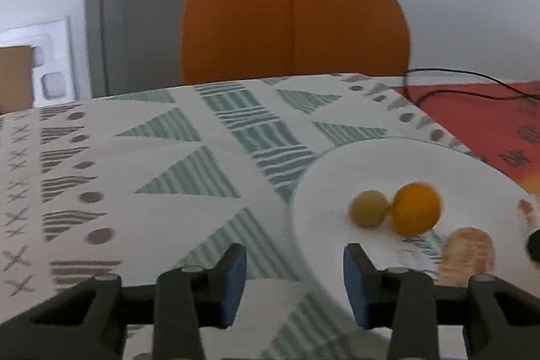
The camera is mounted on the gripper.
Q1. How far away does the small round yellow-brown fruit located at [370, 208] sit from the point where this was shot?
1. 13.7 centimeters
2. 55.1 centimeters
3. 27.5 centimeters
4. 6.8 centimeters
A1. 3

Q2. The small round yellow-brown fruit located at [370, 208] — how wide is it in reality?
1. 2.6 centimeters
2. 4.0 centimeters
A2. 1

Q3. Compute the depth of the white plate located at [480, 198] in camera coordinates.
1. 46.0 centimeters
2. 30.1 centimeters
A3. 2

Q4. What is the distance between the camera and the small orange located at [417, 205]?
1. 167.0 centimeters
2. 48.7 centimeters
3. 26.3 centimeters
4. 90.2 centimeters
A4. 3

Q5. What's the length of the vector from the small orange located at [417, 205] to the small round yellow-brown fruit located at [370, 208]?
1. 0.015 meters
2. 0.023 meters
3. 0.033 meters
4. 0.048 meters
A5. 3

